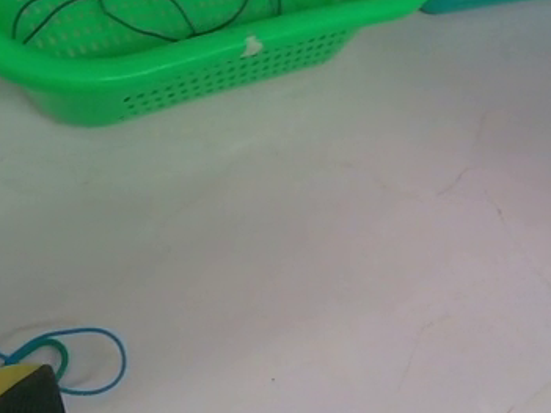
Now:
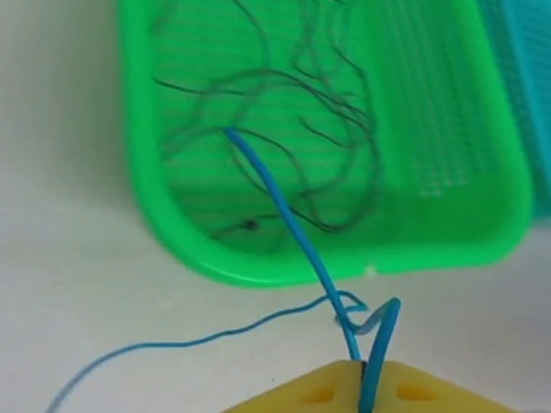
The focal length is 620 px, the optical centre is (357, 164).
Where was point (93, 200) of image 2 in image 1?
out of view
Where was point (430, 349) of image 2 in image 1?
[400, 148]
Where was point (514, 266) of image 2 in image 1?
[473, 49]
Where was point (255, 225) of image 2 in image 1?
hidden
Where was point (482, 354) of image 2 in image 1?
[462, 139]
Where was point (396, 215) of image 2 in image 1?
hidden
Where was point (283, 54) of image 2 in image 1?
out of view
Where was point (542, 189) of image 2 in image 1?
out of view
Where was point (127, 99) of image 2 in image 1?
out of view
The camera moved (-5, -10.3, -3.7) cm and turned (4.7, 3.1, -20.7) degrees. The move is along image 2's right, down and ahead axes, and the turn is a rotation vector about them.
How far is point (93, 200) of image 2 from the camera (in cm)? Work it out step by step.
Match in image 1: out of view, so can't triangulate
Depth ≈ 35.1 cm
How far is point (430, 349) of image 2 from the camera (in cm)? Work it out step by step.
Match in image 1: (400, 148)
Lens distortion: small
Corrected for the turn = (400, 148) rotated by (-4.7, -3.1, 20.7) degrees = (361, 208)
Parallax in y = 208 - 349 = -141 px
Pixels from centre = 208 - 164 = 44 px
Depth = (focal length * move down - pixels from centre * move ahead) / parallax = (620 * (-10.3) - 44 * (-3.7)) / (-141) = (-6386 - (-162.8)) / (-141) = -6223.2 / (-141) = 44.1 cm
